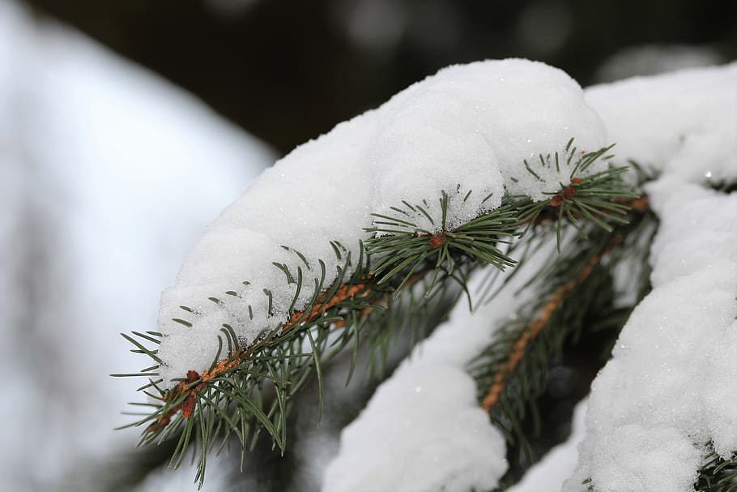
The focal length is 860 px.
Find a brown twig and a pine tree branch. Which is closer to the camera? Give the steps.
Brown twig: pixel (244, 354), depth ≈ 29.3 cm
Pine tree branch: pixel (359, 309), depth ≈ 33.7 cm
Compare the depths: 29.3 < 33.7
Answer: brown twig
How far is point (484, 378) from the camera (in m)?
0.401
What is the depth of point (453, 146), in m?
0.293
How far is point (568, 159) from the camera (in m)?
0.314
